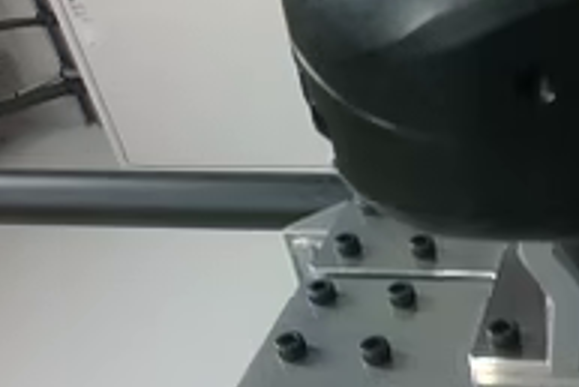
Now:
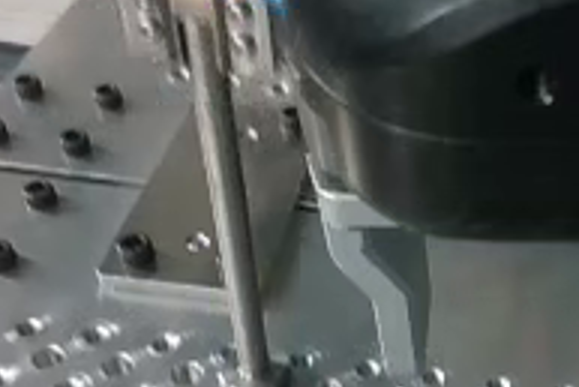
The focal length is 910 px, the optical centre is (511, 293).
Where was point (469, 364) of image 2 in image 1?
out of view
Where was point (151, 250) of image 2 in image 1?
[517, 334]
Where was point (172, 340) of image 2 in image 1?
out of view
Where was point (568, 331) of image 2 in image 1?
out of view
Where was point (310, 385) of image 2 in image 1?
out of view
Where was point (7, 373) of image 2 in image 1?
out of view
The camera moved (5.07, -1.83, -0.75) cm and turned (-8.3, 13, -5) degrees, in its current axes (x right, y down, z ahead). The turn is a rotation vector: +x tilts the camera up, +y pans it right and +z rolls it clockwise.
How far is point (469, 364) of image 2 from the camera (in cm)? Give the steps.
In image 1: out of view, so can't triangulate
Depth ≈ 28.1 cm
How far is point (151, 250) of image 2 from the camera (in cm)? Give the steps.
In image 1: (517, 334)
Lens distortion: small
Without the rotation = (517, 334) rotated by (8.3, -13, 5) degrees = (309, 192)
Disparity in x = 309 − 151 = 158 px
Pixels from centre = 309 − 511 = -202 px
Depth = (focal length × move right − pixels from centre × move ahead) ÷ disparity = (910 × 5.07 − (-202) × (-0.75)) ÷ 158 = (4613.7 − 151.5) ÷ 158 = 4462.2 ÷ 158 = 28.2 cm
